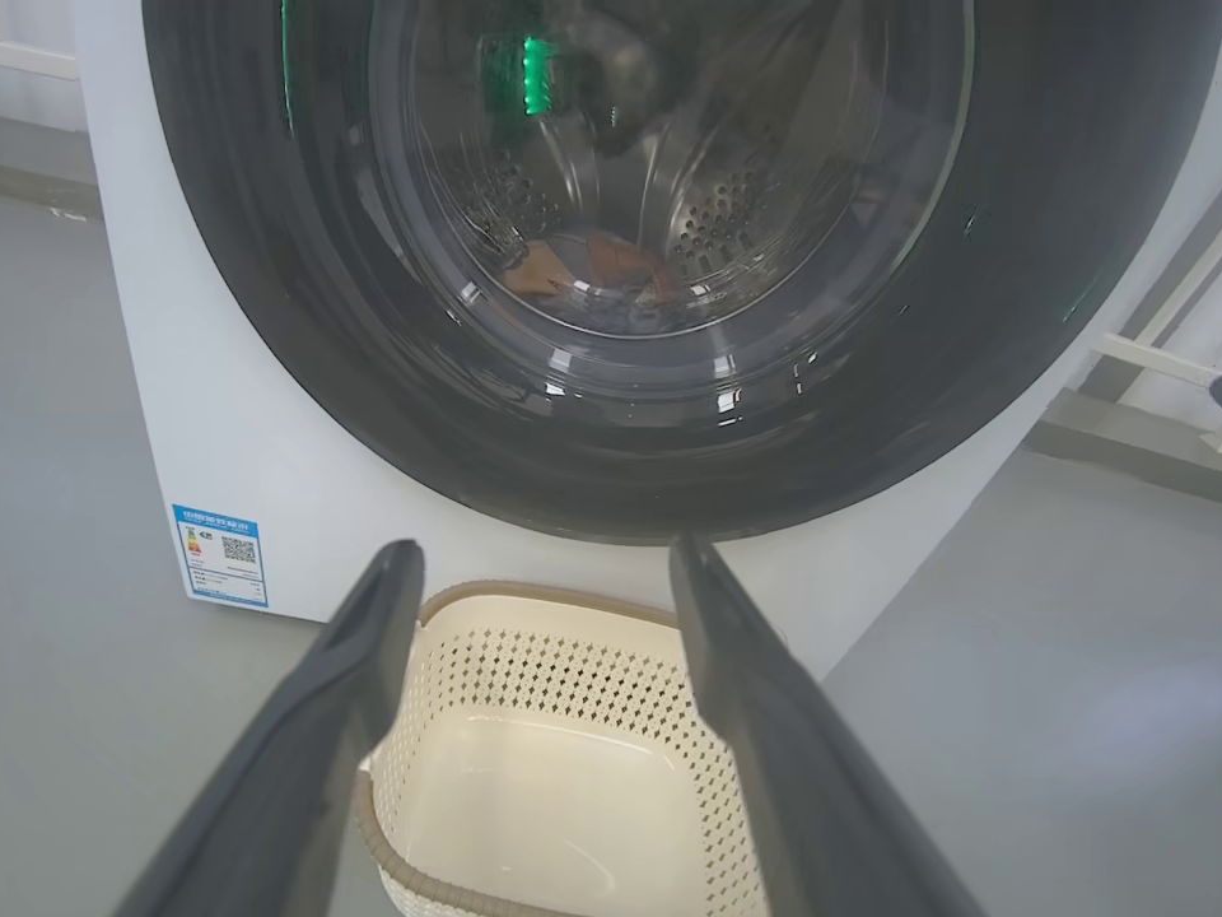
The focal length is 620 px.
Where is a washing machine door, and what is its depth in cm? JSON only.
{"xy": [259, 320], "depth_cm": 33.9}
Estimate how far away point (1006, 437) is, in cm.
39.7
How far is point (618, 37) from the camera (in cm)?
30.8
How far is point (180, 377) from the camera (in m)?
0.394
